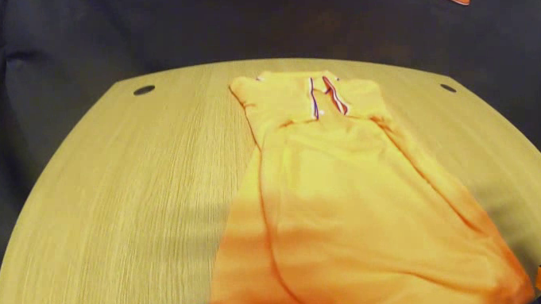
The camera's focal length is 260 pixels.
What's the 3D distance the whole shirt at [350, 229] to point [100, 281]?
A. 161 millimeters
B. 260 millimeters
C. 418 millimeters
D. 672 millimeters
B. 260 millimeters
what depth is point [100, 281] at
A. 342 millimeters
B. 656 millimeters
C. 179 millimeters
C. 179 millimeters
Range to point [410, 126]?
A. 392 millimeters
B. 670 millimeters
A. 392 millimeters
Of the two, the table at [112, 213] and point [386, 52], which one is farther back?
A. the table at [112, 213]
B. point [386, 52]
B. point [386, 52]
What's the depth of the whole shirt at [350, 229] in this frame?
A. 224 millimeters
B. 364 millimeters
A. 224 millimeters
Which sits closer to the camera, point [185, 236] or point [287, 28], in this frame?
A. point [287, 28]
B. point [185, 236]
B. point [185, 236]
